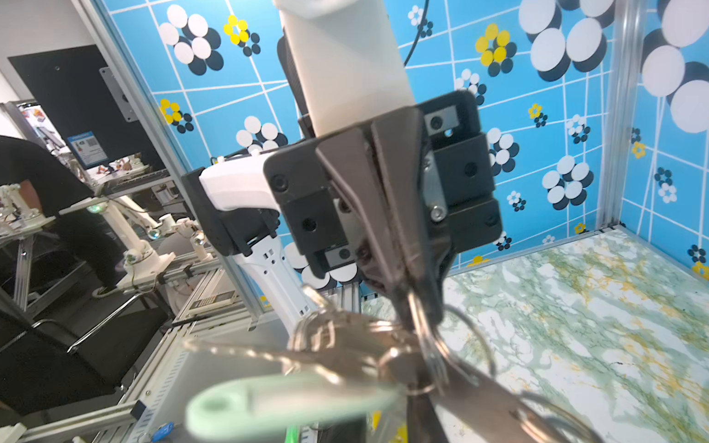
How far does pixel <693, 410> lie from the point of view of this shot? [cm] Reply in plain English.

39.6 centimetres or so.

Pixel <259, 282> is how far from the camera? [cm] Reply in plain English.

The camera is 49.7 centimetres from pixel <259, 282>.

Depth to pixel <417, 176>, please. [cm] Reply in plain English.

I'd estimate 10.2 centimetres.

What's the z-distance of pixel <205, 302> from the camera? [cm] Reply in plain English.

103.8 centimetres, roughly.

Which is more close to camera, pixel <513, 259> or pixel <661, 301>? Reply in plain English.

pixel <661, 301>

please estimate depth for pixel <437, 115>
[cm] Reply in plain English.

I'd estimate 14.3 centimetres.

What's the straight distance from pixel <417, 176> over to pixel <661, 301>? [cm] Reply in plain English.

The distance is about 74.8 centimetres.

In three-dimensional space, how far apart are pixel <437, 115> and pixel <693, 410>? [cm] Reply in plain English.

They're about 60.2 centimetres apart.

